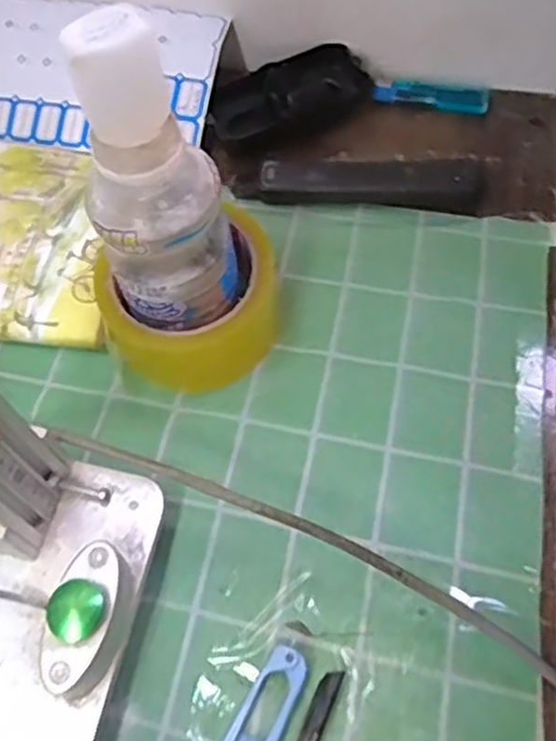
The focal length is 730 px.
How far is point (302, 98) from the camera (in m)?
0.488
